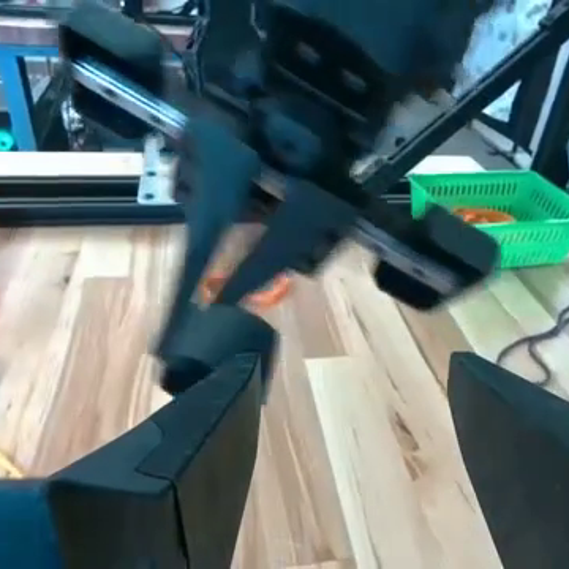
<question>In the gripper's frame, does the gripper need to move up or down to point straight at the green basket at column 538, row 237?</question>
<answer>down</answer>
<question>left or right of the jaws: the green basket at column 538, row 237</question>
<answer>right</answer>
